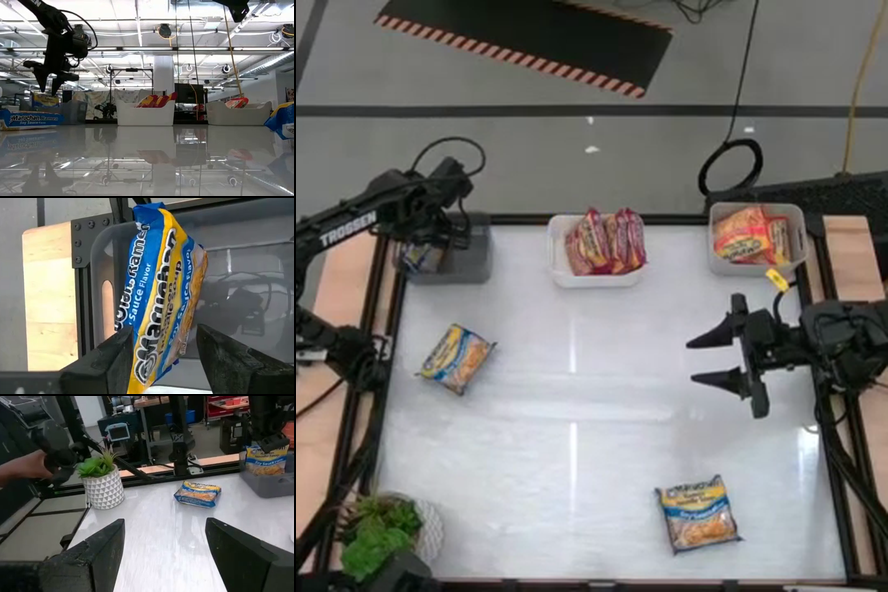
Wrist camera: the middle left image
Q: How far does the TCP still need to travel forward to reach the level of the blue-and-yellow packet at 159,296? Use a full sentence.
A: Along the gripper's pointing direction, the blue-and-yellow packet at 159,296 lies ahead of the fingertips by 14 mm.
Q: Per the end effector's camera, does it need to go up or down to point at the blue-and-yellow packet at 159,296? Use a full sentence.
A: To point right at the blue-and-yellow packet at 159,296, the image-frame shift for the gripper is up.
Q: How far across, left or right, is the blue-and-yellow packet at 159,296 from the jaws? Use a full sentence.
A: With respect to the gripper tips, the lateral displacement of the blue-and-yellow packet at 159,296 is 4 mm left.
